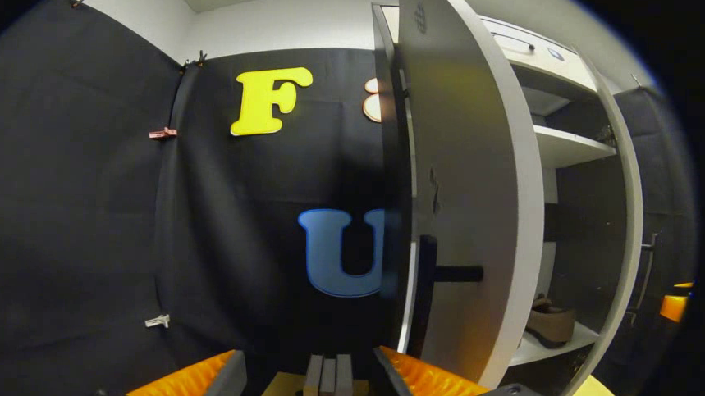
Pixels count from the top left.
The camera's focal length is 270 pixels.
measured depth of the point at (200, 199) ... 757 mm
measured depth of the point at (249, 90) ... 877 mm
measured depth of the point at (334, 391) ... 388 mm
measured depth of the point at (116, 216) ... 504 mm
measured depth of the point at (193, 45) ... 900 mm
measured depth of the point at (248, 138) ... 850 mm
